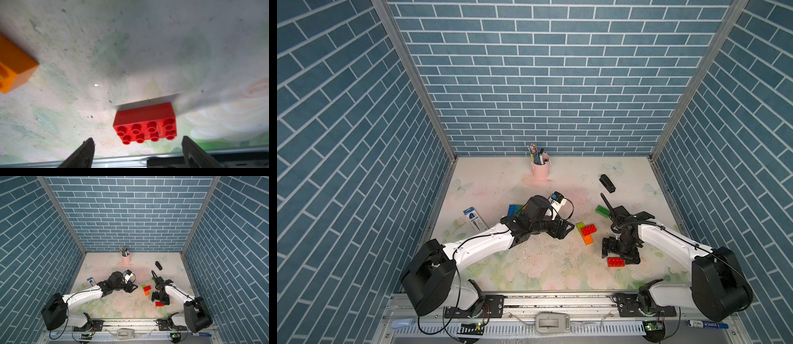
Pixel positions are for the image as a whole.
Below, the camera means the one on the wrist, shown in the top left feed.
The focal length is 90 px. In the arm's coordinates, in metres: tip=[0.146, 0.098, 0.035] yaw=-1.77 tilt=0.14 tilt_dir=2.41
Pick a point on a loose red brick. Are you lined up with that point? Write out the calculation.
Loose red brick: at (145, 123)
Going straight down, the gripper lands at: (136, 136)
Offset right in the picture ≈ 0.008 m
Offset up in the picture ≈ 0.014 m
Picture right, in the arm's axes = (cos(yaw), sin(yaw)) = (cos(-1.77), sin(-1.77)) = (-0.198, -0.980)
Picture up, in the arm's axes = (-sin(yaw), cos(yaw)) = (0.980, -0.198)
Move = offset right × picture right + offset up × picture up = 0.008 × (-0.198, -0.980) + 0.014 × (0.980, -0.198) = (0.012, -0.011) m
Target = tip + move = (0.146, 0.098) + (0.012, -0.011) = (0.158, 0.087) m
Distance to move = √(0.012² + (-0.011)²) = 0.016 m
Lined up (within 0.02 m)? 0.016 < 0.02, so yes
